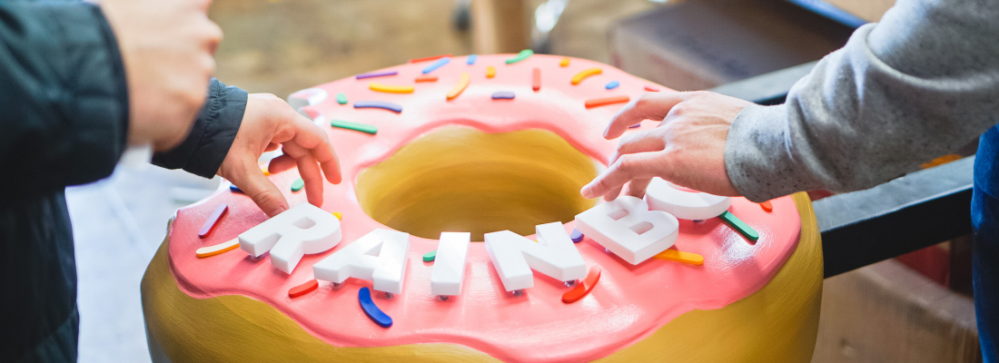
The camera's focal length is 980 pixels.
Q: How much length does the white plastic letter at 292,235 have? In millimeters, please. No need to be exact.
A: Roughly 93 millimetres.
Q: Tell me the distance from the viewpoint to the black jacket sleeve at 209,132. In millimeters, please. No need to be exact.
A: I'd estimate 901 millimetres.
